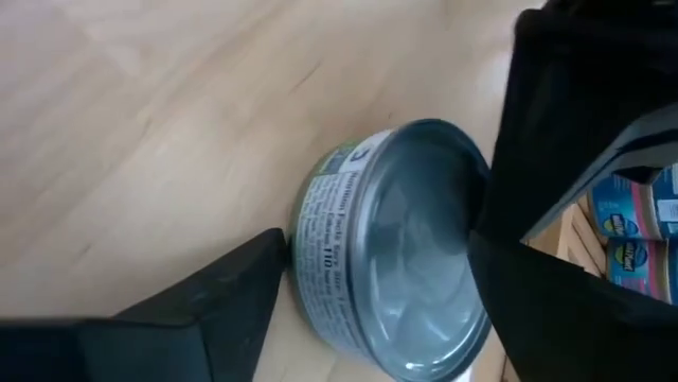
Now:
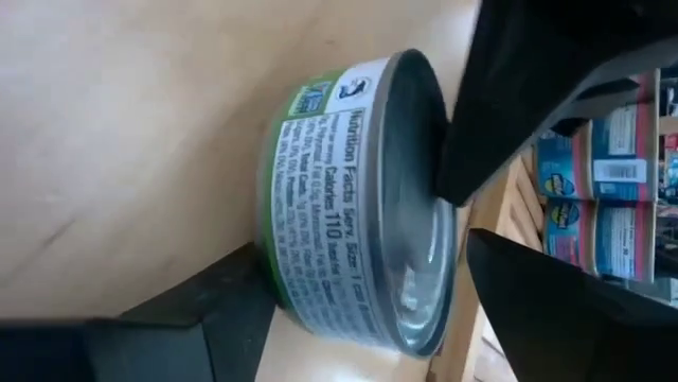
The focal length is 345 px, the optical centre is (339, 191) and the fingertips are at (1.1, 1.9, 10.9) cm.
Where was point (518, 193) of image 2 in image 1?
[576, 236]
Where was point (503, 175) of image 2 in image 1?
[557, 218]
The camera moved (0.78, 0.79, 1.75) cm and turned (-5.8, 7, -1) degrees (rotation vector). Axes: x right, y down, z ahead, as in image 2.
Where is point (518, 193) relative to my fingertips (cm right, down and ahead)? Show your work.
In image 1: (576, 236)
Lens distortion: small
Corrected for the turn = (576, 236) rotated by (5.8, -7, 1) degrees = (516, 202)
Parallax in y = 202 - 193 = 9 px, too small to triangulate
Estimated depth ≈ 30.9 cm
Right of the camera ≈ 16.2 cm
Down from the camera ≈ 0.2 cm
Offset = (right, down, depth) - fingertips = (16.2, 0.2, 30.9) - (1.1, 1.9, 10.9) = (15.1, -1.7, 20.0) cm
Between the fingers? no
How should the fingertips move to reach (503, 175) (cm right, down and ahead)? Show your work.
In image 1: (557, 218)
Lens distortion: small, but the shift is too small to rely on once the turn is undone
Estimated depth ≈ 23.2 cm
Right of the camera = (x - centre x) * depth / focal length = (503 - 339) * 23.2 / 345 = 11.0 cm
Down from the camera = (y - centre y) * depth / focal length = (175 - 191) * 23.2 / 345 = -1.1 cm
Offset = (right, down, depth) - fingertips = (11.0, -1.1, 23.2) - (1.1, 1.9, 10.9) = (9.9, -3.0, 12.3) cm
Between the fingers? no
